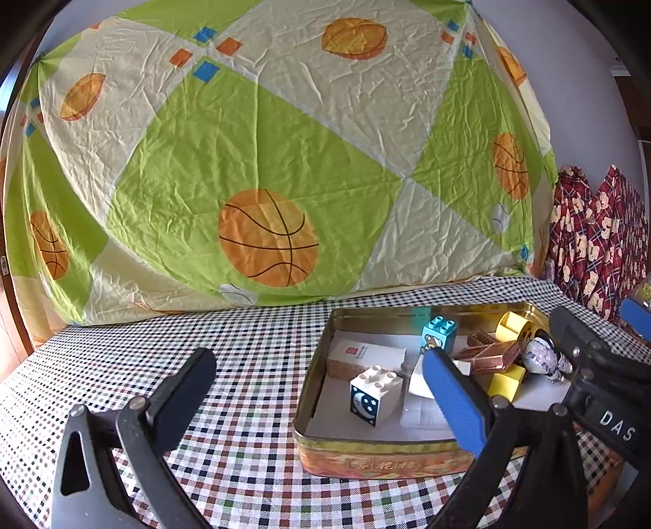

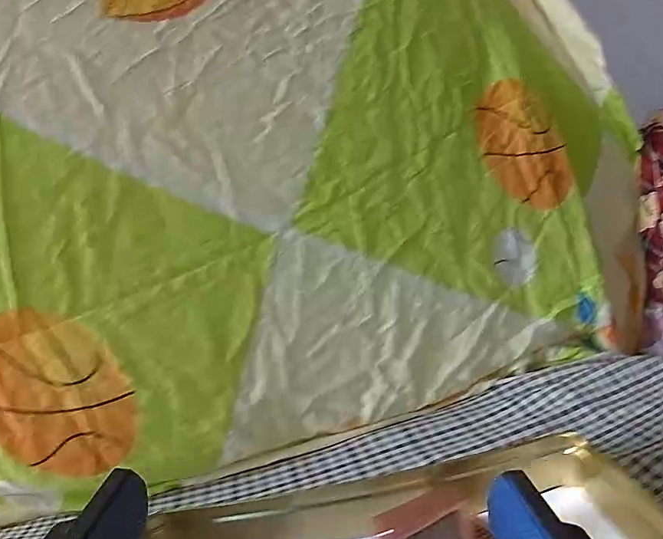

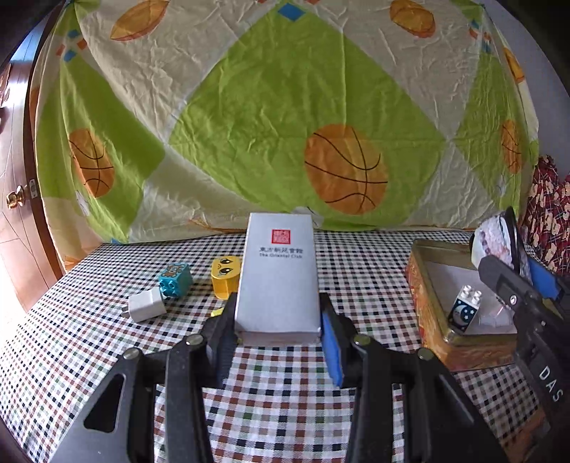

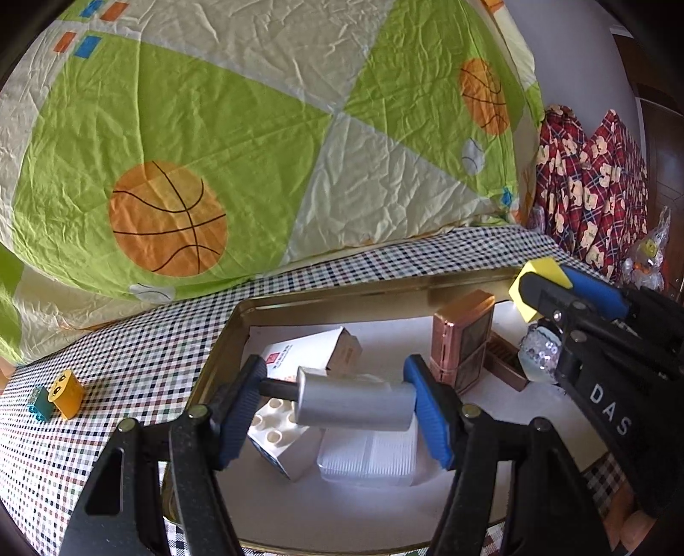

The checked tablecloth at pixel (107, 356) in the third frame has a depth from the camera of 16.2cm.
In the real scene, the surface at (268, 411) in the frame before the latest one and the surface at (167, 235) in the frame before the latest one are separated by 37.8cm, point to point.
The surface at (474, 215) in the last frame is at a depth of 42.4cm.
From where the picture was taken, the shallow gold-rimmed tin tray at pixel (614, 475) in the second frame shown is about 20.8cm away.
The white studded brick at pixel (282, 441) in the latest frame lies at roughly 11.4cm from the camera.
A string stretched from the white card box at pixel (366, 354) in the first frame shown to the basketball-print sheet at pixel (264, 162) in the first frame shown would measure 30.3cm.
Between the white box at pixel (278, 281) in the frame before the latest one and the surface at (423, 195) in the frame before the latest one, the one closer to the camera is the white box at pixel (278, 281) in the frame before the latest one.
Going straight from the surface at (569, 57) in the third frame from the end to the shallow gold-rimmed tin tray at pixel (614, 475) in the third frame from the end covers 58.9cm.
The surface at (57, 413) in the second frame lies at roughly 34.1cm from the camera.
